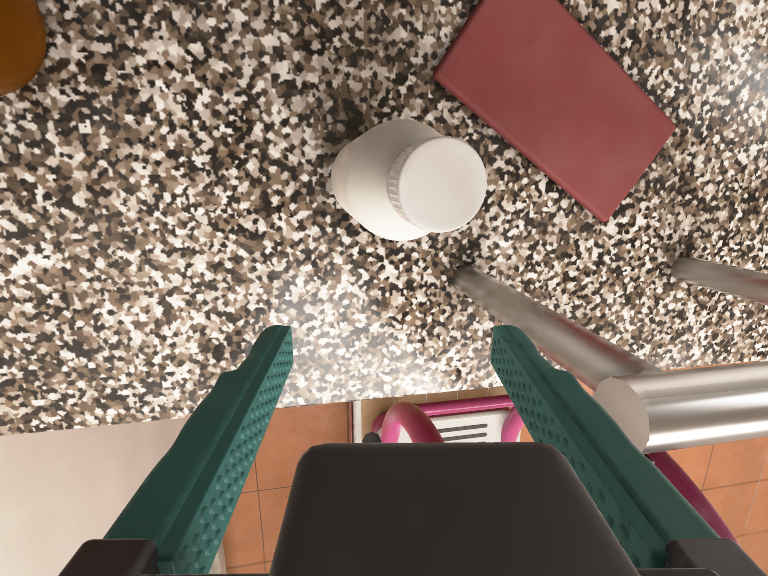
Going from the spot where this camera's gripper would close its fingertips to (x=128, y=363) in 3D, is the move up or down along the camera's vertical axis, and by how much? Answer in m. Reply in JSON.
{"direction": "down", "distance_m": 0.031}

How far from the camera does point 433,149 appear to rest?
0.438 ft

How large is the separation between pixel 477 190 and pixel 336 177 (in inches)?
4.42

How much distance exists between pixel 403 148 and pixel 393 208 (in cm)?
2.7

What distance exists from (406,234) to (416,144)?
0.055 metres

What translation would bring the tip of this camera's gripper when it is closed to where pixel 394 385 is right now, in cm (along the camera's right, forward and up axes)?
(0.5, 16.9, -5.7)

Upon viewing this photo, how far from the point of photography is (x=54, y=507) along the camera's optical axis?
21.43 inches

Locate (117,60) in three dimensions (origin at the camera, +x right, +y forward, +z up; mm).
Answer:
(-159, 243, 135)

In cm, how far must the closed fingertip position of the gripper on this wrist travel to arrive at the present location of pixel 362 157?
8.1

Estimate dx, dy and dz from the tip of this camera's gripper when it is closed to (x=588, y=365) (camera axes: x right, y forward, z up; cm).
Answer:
(8.1, 0.2, -0.9)

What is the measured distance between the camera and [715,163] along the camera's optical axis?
0.337 m

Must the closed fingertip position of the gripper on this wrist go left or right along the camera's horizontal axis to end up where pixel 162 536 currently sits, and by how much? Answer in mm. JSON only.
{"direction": "left", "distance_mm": 42}

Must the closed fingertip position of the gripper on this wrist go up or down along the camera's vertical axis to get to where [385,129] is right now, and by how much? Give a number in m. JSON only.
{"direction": "up", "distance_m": 0.092}

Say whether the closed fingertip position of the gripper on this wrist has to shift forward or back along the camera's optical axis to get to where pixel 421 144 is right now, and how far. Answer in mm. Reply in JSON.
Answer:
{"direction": "back", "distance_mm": 35}

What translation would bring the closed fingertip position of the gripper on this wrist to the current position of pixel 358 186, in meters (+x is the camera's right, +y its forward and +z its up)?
(-0.015, 0.011, 0.067)

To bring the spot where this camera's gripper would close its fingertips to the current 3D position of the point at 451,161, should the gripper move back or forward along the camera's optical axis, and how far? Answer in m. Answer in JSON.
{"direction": "back", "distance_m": 0.031}

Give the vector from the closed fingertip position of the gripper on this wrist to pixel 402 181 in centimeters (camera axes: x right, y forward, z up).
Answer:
(0.3, -3.3, 5.8)

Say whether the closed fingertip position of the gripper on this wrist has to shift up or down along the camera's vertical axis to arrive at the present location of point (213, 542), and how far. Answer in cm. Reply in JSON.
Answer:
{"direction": "down", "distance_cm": 2.9}

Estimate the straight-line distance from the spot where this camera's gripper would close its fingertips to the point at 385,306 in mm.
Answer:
150

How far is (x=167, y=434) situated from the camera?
3.181 feet
